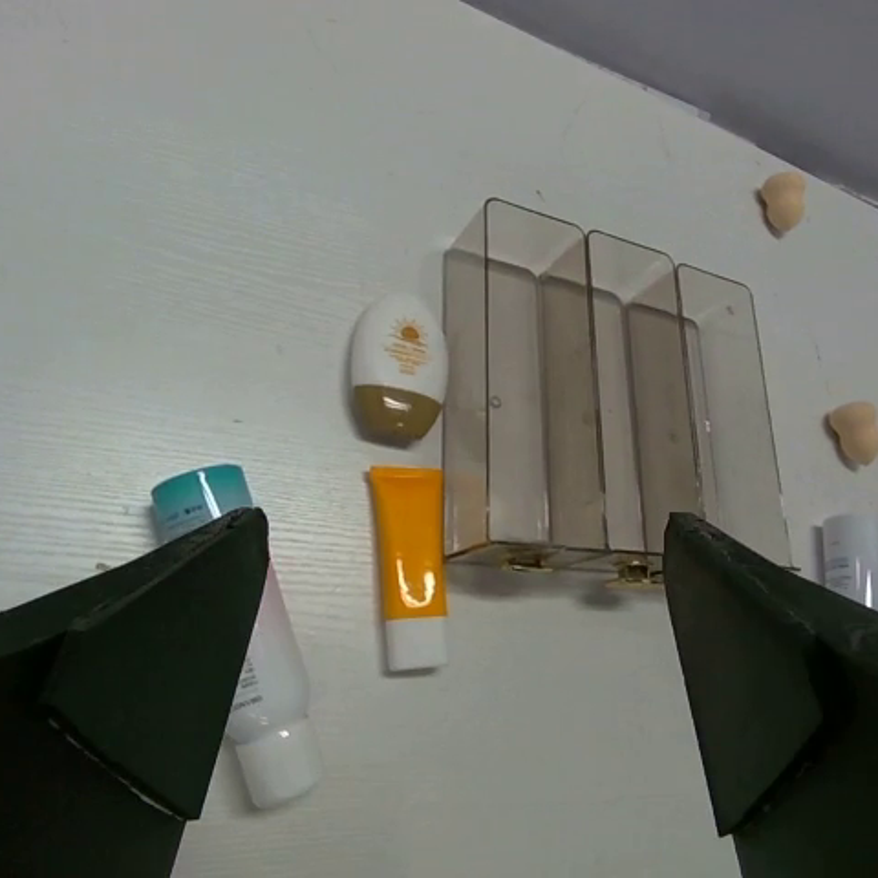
Which way along the image's horizontal axis does the white tube @ (271, 730) need to go to meet the orange tube @ (410, 494)? Reply with left or right. Answer: right
From the camera's view, compared with the white bottle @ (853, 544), is the orange tube @ (410, 494) right or left? Answer: left
Estimate the width of the orange tube @ (410, 494): is it below 3 in? Answer: yes
With respect to the white bottle, where is the white tube @ (271, 730) in depth from the camera: closer or farther? Answer: closer
